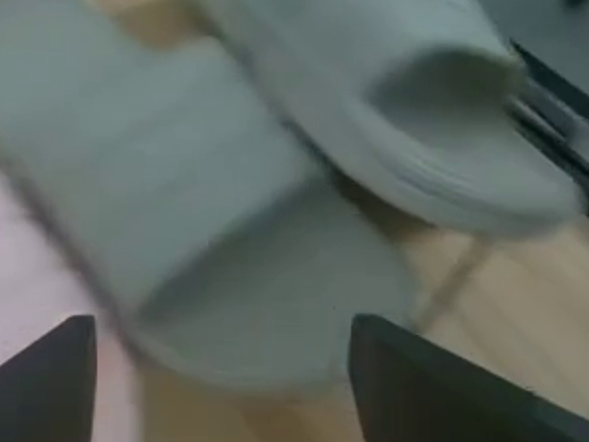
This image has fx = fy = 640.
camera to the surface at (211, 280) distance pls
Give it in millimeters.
Roughly 225 millimeters from the viewpoint.
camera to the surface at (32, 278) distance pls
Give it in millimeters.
Roughly 199 millimeters from the viewpoint.
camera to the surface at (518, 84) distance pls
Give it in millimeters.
Roughly 282 millimeters from the viewpoint.
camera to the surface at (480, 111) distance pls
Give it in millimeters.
Roughly 278 millimeters from the viewpoint.
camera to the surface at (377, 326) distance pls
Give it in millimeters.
Roughly 106 millimeters from the viewpoint.
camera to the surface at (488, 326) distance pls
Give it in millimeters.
Roughly 419 millimeters from the viewpoint.
